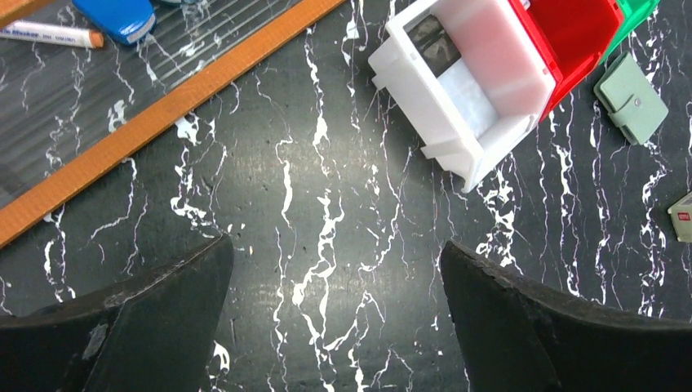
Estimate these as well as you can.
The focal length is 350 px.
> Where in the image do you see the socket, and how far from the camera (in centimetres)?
This photo doesn't show any socket.
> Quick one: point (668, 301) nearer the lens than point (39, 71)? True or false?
False.
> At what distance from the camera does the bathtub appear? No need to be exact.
I'd need a view that shows the bathtub, and this one doesn't.
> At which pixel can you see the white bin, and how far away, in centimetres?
(490, 135), 39 cm
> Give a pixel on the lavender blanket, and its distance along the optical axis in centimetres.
I don't see a lavender blanket.
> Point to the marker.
(49, 34)
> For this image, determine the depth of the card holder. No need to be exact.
45 cm.
